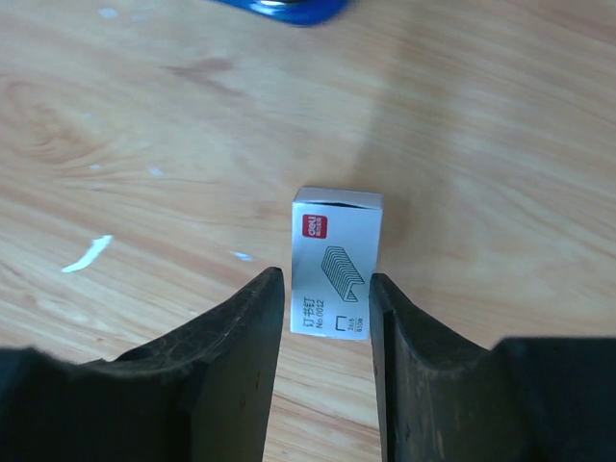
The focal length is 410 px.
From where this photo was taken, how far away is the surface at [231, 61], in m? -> 0.139 m
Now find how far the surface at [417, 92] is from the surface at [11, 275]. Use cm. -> 19.7 cm
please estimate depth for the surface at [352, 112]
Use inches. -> 5.4 in
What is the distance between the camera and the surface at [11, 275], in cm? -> 20.1 cm
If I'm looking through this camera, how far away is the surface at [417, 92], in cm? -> 13.0 cm
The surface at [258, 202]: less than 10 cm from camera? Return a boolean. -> false
